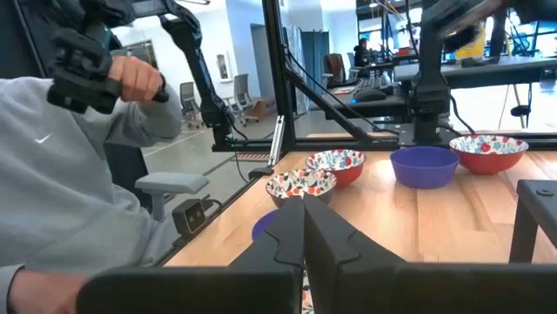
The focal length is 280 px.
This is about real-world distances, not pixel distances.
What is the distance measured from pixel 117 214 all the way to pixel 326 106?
0.57m

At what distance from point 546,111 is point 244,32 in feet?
14.73

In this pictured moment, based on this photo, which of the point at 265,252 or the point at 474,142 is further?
the point at 474,142

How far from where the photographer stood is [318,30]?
414.0 cm

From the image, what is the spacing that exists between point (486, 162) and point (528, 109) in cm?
87.6

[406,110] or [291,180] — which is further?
[406,110]

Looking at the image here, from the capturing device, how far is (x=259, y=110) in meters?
4.74

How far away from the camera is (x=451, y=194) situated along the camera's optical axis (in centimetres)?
48.0

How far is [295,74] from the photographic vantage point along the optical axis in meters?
0.75

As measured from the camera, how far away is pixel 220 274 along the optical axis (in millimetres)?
35

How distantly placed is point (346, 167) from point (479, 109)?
0.90 metres

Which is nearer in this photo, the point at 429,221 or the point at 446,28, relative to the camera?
the point at 429,221

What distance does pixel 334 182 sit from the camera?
0.46 metres

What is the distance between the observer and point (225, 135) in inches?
35.94

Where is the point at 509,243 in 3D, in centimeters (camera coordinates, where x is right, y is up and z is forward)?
(29.1, -10.5, 34.9)

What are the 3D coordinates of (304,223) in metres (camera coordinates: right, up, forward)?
(0.008, -0.018, 0.081)

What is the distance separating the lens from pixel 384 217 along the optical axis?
0.44 meters

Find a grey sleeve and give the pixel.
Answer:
(150, 124)
